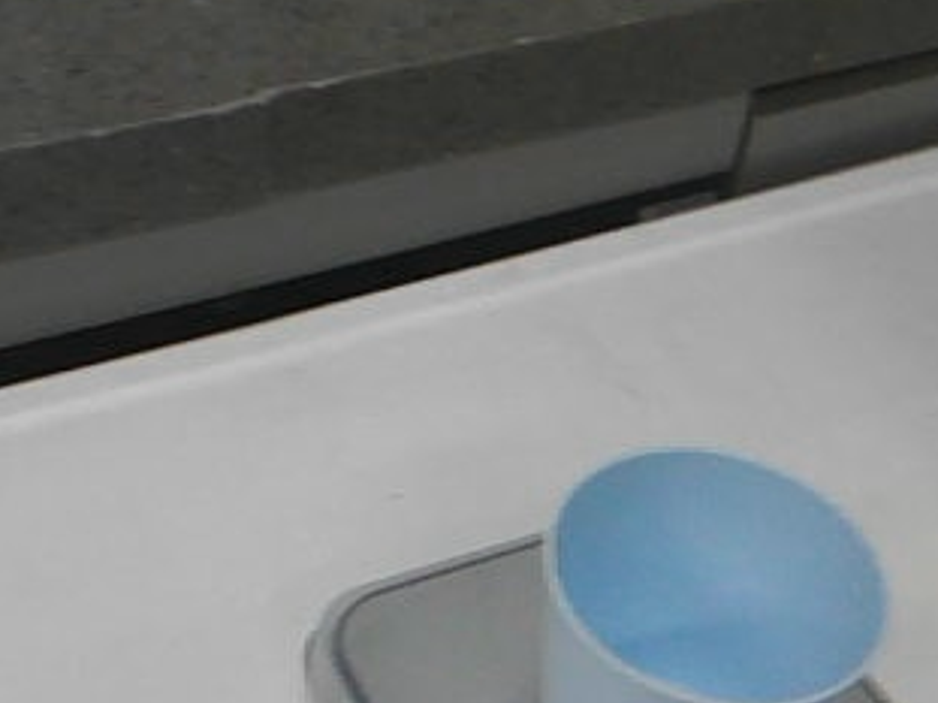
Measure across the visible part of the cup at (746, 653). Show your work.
Actual span ≈ 7.1 cm
Endpoints: (541, 653), (870, 653)
Span in the image = 870 - 541 = 329 px
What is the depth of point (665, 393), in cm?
54.0
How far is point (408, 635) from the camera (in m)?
0.411
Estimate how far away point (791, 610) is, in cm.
35.2
